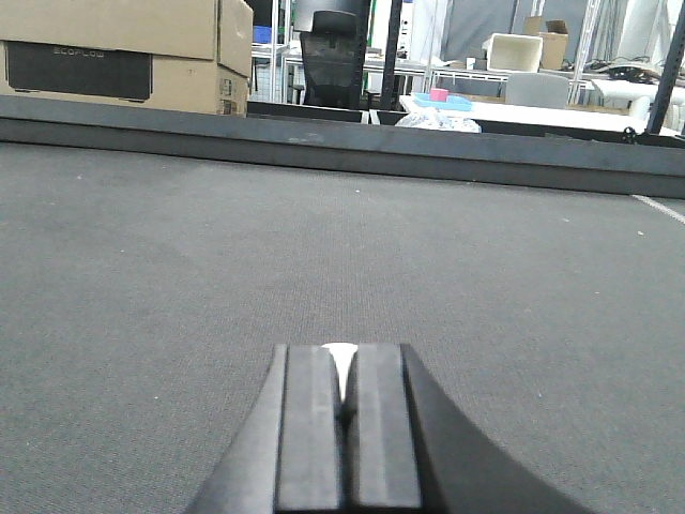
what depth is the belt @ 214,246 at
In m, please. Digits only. 0.568
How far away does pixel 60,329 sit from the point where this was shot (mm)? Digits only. 400
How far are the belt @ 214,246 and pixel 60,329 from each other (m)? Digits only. 0.193
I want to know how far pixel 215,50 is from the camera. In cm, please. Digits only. 88.9
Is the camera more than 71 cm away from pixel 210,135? Yes
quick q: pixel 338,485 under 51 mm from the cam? No
